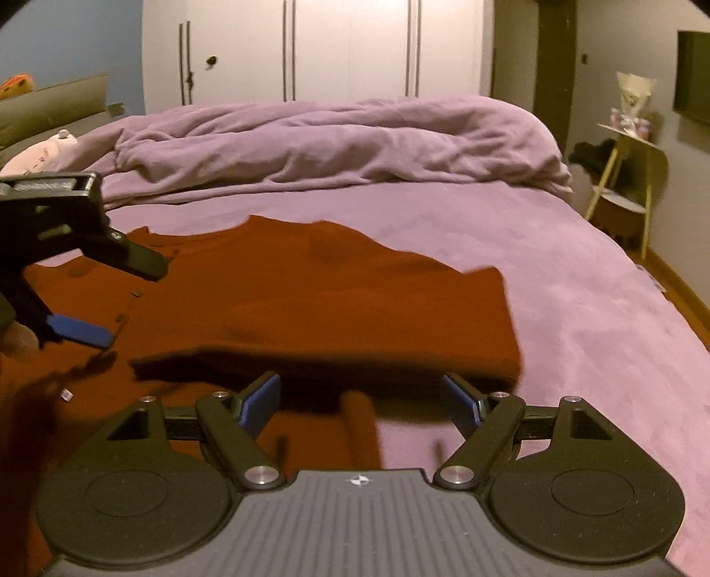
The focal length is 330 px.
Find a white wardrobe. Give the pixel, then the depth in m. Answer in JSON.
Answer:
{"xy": [346, 49], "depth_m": 1.681}

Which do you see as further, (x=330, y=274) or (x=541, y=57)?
(x=541, y=57)

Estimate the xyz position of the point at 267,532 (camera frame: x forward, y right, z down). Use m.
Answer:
(0.042, -0.015, 0.037)

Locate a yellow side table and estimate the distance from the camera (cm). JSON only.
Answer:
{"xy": [630, 178], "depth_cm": 154.2}

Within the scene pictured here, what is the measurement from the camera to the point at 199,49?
5.403ft

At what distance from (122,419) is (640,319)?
406mm

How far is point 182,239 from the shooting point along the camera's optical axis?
0.406m

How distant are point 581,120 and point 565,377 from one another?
3091 mm

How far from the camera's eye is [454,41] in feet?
5.146

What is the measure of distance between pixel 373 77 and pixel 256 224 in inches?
76.15

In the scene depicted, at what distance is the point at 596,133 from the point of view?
1.913 m

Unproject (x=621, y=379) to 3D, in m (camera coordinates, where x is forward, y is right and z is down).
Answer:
(0.193, 0.205, 0.062)

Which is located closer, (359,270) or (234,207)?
(359,270)

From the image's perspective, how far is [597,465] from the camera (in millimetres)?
49

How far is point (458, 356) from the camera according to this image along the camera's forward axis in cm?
18.2

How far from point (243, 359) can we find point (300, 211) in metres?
0.359

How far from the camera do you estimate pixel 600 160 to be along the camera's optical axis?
5.065 ft

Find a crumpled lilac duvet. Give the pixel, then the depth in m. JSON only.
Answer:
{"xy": [333, 142], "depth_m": 0.578}

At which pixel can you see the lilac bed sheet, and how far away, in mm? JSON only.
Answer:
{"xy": [555, 275], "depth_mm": 326}

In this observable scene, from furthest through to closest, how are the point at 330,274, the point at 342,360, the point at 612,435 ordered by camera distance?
1. the point at 330,274
2. the point at 342,360
3. the point at 612,435

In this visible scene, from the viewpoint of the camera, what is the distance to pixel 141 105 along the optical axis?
1.847 meters
